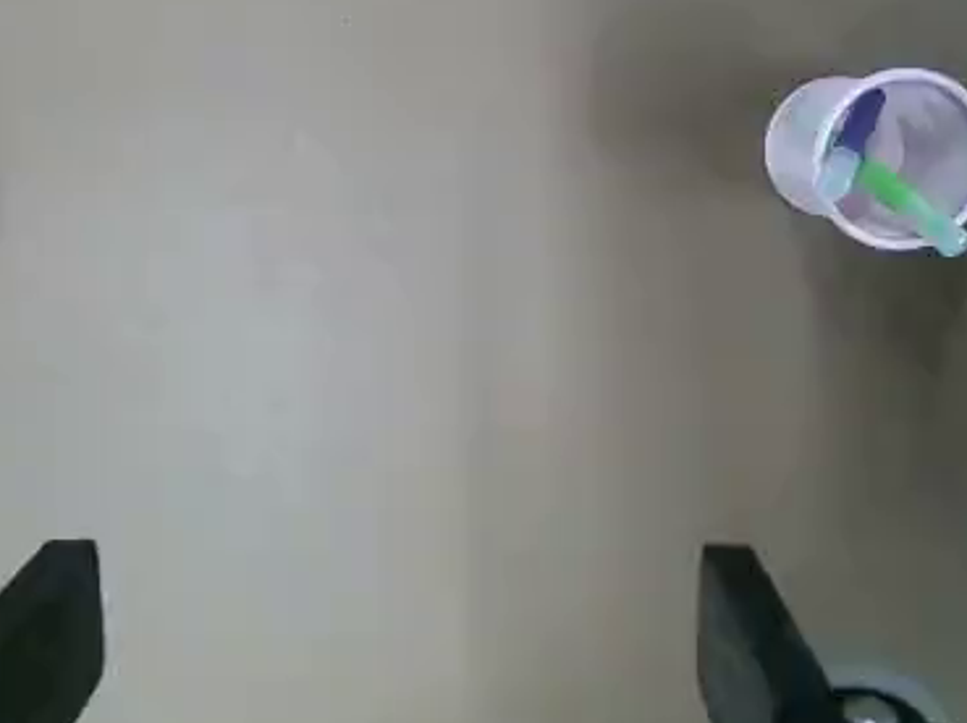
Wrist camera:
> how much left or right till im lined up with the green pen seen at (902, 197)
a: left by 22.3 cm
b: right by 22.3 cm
b
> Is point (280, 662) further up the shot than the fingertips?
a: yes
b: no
b
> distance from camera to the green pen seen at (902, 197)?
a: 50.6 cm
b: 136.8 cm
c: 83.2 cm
a
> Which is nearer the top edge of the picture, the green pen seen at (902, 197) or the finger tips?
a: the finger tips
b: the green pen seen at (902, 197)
b
